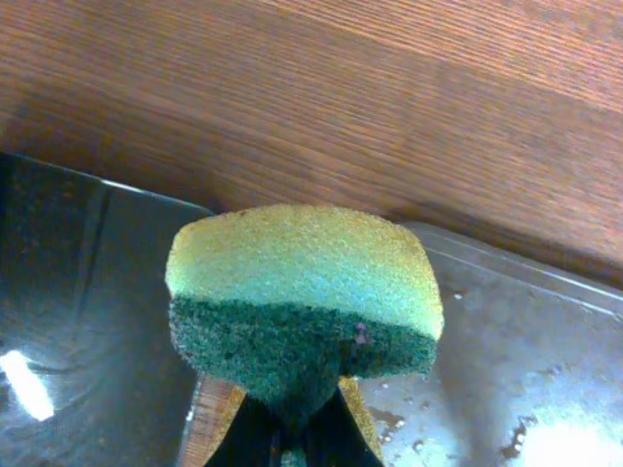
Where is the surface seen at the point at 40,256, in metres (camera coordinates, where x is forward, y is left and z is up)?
(0.266, 0.175, -0.015)

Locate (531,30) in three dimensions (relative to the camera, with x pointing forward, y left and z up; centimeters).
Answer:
(23.6, -12.2, 11.3)

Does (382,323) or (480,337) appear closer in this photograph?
(382,323)

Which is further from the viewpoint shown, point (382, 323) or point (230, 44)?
point (230, 44)

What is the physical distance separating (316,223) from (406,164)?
0.19 meters

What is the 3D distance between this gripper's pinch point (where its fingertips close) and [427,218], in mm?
179

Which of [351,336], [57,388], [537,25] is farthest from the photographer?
[57,388]

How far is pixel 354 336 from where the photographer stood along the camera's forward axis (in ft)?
0.23

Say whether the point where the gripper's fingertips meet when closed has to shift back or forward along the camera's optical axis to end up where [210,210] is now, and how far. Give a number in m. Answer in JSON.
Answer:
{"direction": "forward", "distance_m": 0.162}

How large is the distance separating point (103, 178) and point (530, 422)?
1.013 feet

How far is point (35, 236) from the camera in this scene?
0.865 ft

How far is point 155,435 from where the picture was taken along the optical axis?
0.28 meters

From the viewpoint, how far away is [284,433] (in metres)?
0.07

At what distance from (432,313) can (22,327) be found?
0.30 meters

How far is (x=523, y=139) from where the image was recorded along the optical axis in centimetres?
24.4

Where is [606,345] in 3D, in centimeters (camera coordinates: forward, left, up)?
(25.8, -17.8, -6.8)

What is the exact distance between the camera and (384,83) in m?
0.24

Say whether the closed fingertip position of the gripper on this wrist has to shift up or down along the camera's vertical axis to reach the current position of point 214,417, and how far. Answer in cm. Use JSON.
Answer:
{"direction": "down", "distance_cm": 8.9}

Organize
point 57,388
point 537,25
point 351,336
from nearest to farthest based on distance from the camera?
point 351,336 → point 537,25 → point 57,388

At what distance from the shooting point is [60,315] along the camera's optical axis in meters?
0.27

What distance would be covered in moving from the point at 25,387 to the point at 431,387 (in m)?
0.27

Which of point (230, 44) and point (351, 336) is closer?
point (351, 336)

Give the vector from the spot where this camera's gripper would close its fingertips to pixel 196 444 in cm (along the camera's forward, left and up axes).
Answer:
(18.7, 7.4, -11.0)

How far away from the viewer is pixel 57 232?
0.861 feet

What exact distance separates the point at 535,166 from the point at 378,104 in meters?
0.10

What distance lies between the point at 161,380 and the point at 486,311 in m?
0.21

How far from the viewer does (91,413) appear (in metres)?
0.28
